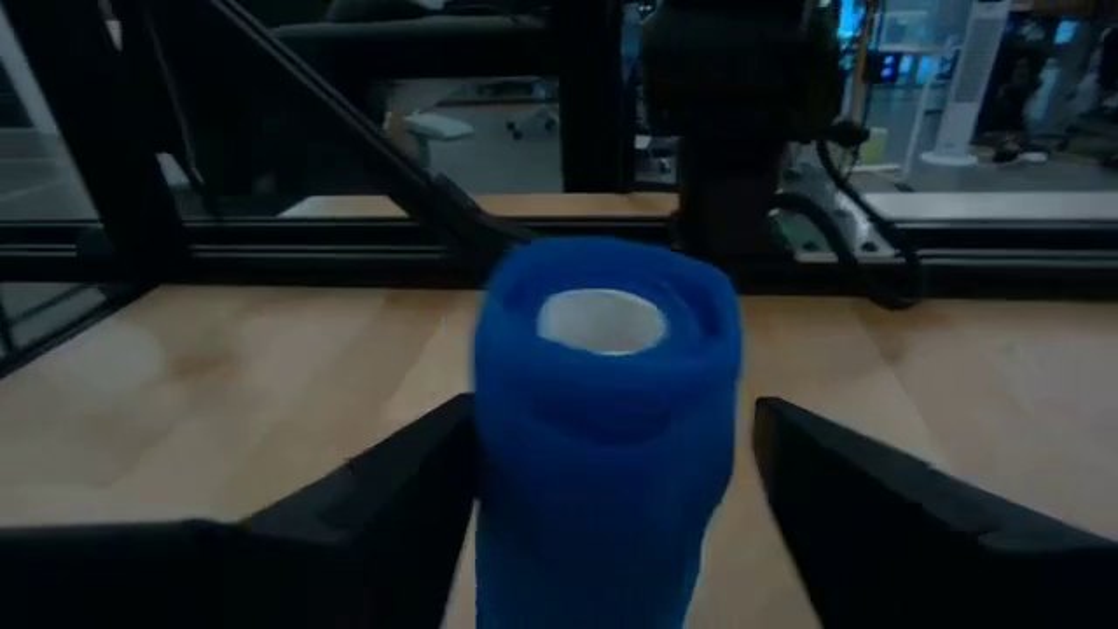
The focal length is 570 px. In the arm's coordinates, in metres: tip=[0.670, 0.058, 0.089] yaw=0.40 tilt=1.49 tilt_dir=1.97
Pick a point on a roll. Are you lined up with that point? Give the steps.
Roll: pixel (610, 444)
Going straight down, the gripper lands at: (618, 413)
Error right in the image ~ -0.004 m
Error up in the image ~ -0.024 m
Image right, in the arm's axes = (cos(yaw), sin(yaw)) = (cos(0.40), sin(0.40)) = (0.921, 0.389)
Image up, in the arm's axes = (-sin(yaw), cos(yaw)) = (-0.389, 0.921)
Move = error right * image right + error up * image up = -0.004 * (0.921, 0.389) + (-0.024) * (-0.389, 0.921) = (0.006, -0.024) m
Goal = tip + move = (0.670, 0.058) + (0.006, -0.024) = (0.676, 0.034) m
Distance to move = sqrt(0.006**2 + (-0.024)**2) = 0.025 m
Lined up (within 0.02 m)? 0.025 >= 0.02, so no
